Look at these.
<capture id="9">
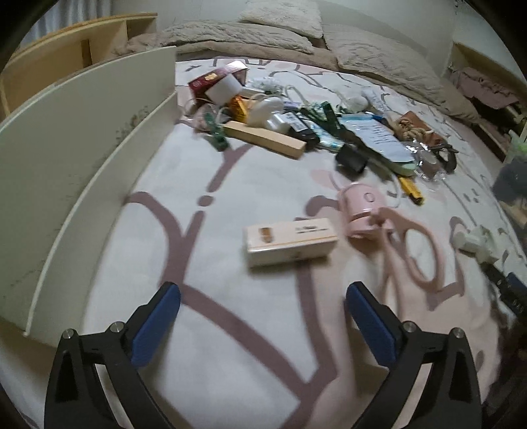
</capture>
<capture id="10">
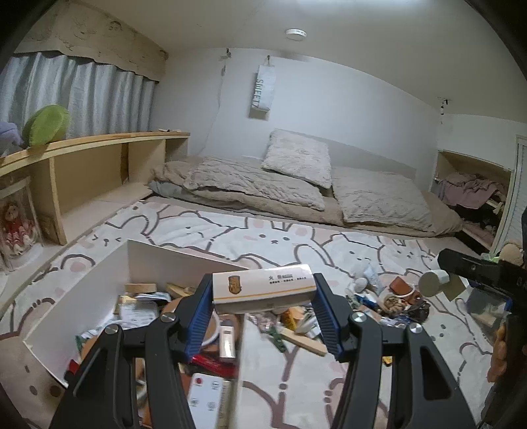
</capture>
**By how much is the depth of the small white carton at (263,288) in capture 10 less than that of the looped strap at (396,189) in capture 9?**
7.8 centimetres

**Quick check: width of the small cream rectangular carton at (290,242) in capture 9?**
2.5 centimetres

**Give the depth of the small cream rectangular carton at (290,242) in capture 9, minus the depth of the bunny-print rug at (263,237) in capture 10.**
-60.0 centimetres

